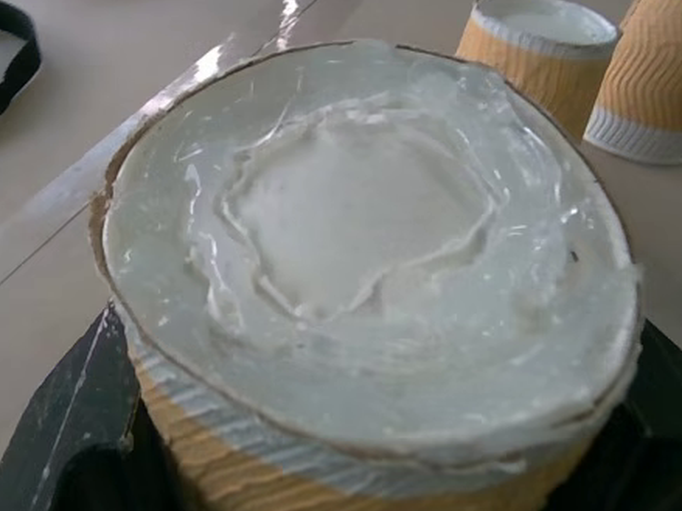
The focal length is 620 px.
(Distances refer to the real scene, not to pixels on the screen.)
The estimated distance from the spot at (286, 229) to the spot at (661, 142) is 11.9 inches.
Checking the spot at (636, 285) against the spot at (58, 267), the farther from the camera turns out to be the spot at (58, 267).
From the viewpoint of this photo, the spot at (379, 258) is 2.5 inches away.
